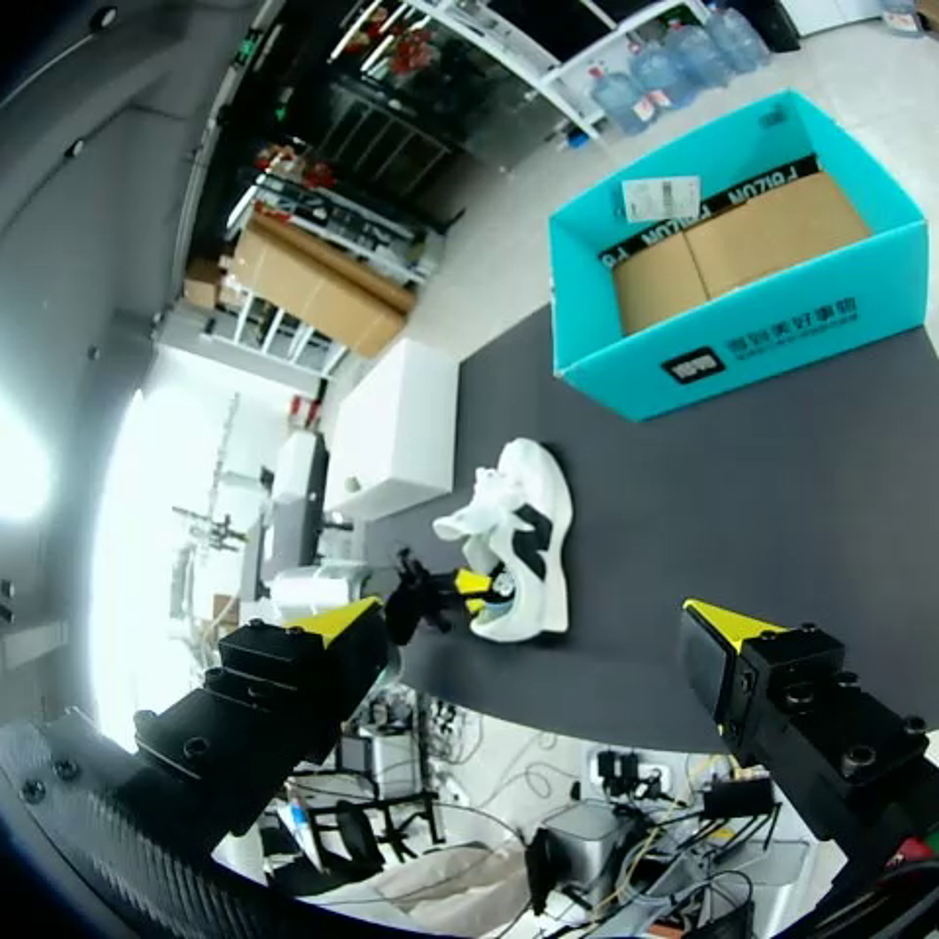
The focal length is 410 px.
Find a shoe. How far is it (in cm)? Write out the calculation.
Pixel: (513, 527)
Edge pixels: (487, 471), (546, 630)
Size in pixels = √((546 − 487)² + (630 − 471)²) = 170 px
True size ≈ 22.8 cm
Depth = focal length × true size ÷ size in pixels = 410 × 22.8 ÷ 170 = 55.0 cm
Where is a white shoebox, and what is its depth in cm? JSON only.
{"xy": [390, 464], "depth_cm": 70.4}
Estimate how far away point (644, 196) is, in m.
0.476
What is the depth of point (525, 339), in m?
0.752
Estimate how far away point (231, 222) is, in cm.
319.7
